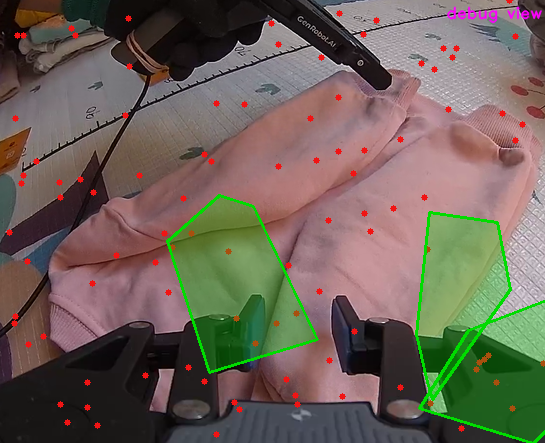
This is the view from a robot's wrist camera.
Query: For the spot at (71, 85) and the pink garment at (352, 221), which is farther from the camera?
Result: The spot at (71, 85) is deeper.
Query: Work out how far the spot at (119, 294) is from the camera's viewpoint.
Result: Depth: 20.6 cm.
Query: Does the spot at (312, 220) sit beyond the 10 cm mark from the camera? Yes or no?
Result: yes
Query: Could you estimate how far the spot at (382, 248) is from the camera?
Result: Around 19.3 cm.
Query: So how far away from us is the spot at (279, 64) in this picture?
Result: Approximately 38.7 cm.
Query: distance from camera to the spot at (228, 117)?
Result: 32.6 cm.
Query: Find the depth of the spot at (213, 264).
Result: That's 21.5 cm.
